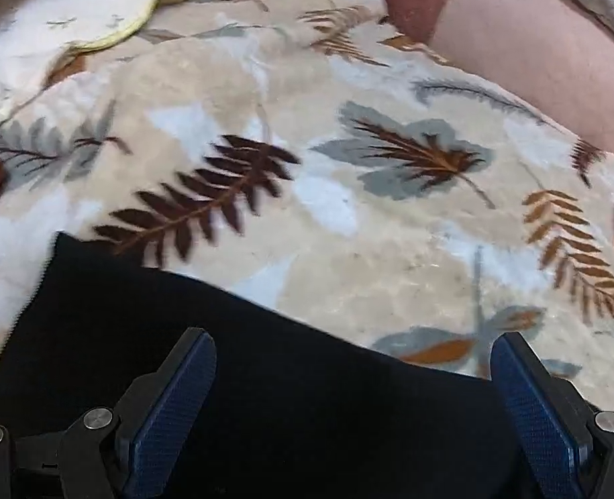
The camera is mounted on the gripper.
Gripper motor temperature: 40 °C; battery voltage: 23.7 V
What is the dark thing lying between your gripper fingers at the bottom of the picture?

A piece of black fabric

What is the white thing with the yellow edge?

A piece of white cloth

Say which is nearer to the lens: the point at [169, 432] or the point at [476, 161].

the point at [169, 432]

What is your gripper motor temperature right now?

My gripper motor temperature is 40 °C.

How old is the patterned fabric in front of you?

I can't tell its age from a photo.

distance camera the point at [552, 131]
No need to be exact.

46 cm

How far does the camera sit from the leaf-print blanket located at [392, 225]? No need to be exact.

26 cm

